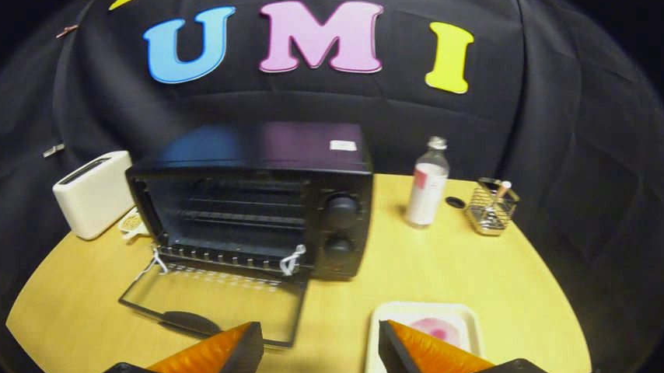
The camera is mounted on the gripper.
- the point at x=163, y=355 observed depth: 19.8 cm
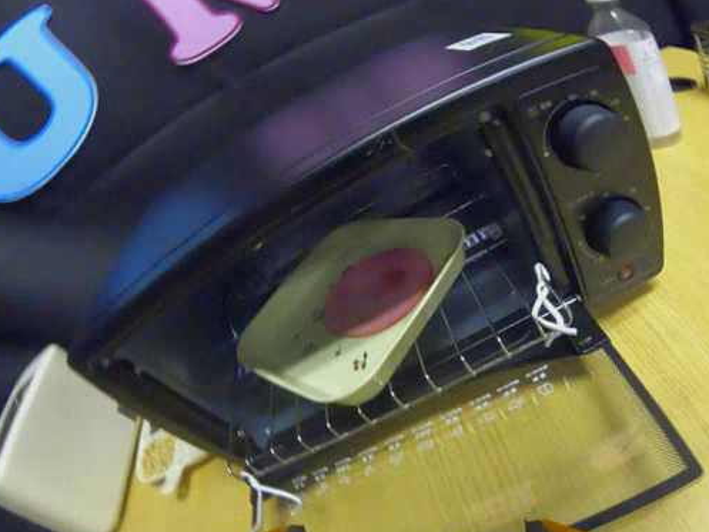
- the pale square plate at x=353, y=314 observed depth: 29.4 cm
